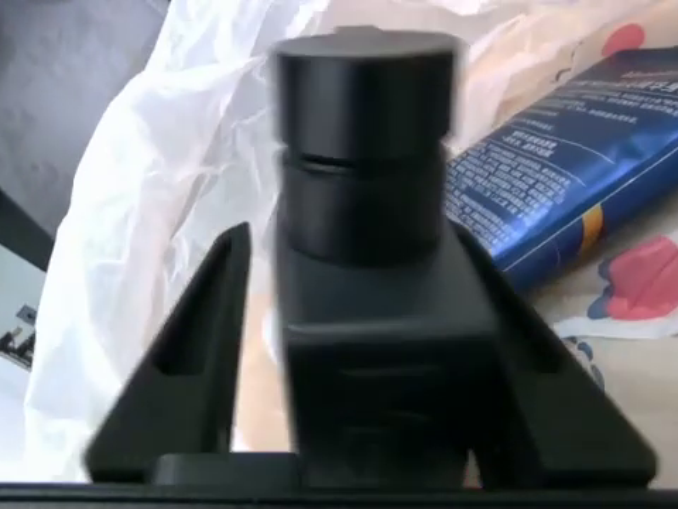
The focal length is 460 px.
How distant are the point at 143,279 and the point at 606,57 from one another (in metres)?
0.230

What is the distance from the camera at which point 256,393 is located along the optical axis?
17.4cm

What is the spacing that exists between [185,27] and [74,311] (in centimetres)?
13.0

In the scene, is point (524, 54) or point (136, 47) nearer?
point (524, 54)

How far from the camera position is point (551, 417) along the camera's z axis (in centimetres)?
7.4

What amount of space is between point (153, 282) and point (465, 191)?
0.411ft

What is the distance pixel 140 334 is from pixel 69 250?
3.8 cm

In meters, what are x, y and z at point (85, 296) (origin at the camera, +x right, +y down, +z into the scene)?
(-0.087, 0.014, 0.150)

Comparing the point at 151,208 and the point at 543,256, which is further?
the point at 151,208

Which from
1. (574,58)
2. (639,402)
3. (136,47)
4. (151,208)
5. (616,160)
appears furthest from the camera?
(136,47)

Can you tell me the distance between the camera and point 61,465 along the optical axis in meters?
0.132

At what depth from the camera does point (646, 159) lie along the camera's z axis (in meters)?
0.144

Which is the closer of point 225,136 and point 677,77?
point 677,77

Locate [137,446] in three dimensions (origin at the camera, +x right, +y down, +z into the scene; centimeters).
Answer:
(-2.9, 2.8, 6.4)

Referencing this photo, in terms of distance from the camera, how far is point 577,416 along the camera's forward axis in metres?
0.075

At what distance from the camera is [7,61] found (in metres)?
0.556

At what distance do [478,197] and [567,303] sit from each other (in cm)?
4.6

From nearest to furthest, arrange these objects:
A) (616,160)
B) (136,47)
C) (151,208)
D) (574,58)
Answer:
(616,160) → (151,208) → (574,58) → (136,47)

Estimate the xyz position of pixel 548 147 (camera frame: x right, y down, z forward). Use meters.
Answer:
(0.073, -0.038, 0.167)

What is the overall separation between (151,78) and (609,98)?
7.06 inches

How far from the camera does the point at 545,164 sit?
0.161 metres

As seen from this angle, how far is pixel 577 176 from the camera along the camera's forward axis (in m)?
0.150

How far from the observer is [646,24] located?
0.677 feet
